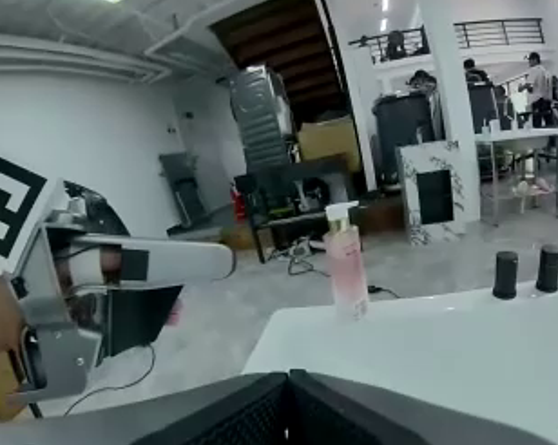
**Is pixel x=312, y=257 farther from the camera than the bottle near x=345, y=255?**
yes

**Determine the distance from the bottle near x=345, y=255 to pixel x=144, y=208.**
approx. 3.39 m

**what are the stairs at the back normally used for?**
going between floors

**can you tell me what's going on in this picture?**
a wrist or gripper camera looks over a white table with a pink bottle and two black objects on it, with another gripper-like device on the left and people in a workshop-like room behind.

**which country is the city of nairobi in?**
kenya

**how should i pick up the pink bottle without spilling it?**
grip its body gently, keep it upright

